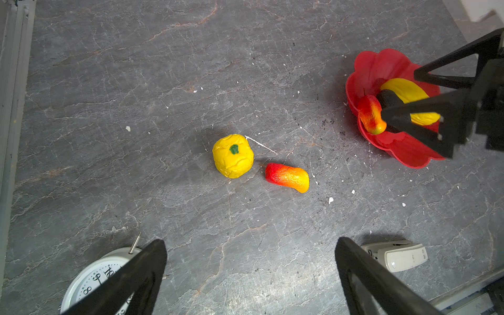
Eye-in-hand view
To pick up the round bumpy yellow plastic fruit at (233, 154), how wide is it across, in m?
Something like 0.058 metres.
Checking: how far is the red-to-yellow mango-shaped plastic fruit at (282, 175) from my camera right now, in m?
Estimated at 0.296 metres.
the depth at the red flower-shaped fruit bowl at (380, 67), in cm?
The depth is 42.1 centimetres.
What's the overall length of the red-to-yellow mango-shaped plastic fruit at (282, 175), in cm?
My estimate is 7.8 centimetres.
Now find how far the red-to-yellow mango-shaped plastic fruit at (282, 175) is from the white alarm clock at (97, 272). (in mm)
268 millimetres or so.
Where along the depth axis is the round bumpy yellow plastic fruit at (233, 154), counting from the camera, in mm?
257 millimetres.
